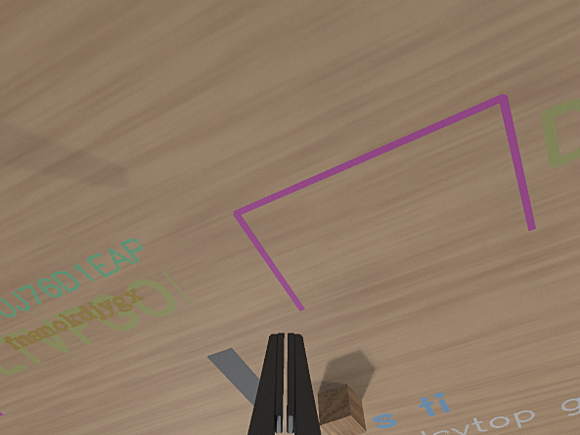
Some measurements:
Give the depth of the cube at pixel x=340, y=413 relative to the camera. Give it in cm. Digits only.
23.9

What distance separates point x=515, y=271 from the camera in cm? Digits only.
20.2

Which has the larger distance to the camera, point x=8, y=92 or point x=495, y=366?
point x=495, y=366

